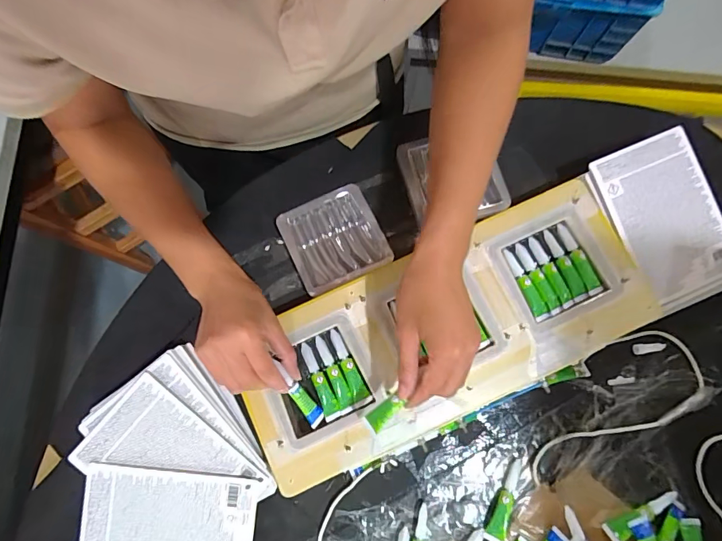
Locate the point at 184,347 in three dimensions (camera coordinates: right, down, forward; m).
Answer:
(-0.191, 0.083, 0.451)

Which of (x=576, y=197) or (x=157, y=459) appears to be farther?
(x=576, y=197)

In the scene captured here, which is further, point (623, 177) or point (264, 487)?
point (623, 177)

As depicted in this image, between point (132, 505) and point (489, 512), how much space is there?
0.36 m

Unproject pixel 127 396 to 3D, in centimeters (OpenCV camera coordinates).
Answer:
(-23.6, 12.7, 41.7)

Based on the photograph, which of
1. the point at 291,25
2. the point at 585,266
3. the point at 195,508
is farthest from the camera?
the point at 585,266

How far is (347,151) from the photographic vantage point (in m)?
0.53

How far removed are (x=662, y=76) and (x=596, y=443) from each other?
0.80m

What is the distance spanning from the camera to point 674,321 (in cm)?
48.5

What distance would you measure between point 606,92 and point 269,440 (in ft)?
3.21

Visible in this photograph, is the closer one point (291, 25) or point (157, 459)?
point (291, 25)

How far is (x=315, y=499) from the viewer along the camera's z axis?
1.466ft

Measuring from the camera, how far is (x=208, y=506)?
417 millimetres

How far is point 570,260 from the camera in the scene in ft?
1.53

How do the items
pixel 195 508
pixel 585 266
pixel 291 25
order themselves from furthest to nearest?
pixel 585 266 > pixel 195 508 > pixel 291 25

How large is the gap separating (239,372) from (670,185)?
1.623 ft

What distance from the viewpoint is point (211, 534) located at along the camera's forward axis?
1.372ft

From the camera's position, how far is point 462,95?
0.36 m

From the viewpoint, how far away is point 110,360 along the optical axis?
46.1 cm

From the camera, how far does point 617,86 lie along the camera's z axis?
931 mm

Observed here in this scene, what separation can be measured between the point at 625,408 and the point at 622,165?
26.0 cm

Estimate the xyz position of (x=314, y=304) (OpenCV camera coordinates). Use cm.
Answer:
(-5.1, 3.6, 45.3)

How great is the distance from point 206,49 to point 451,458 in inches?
17.30
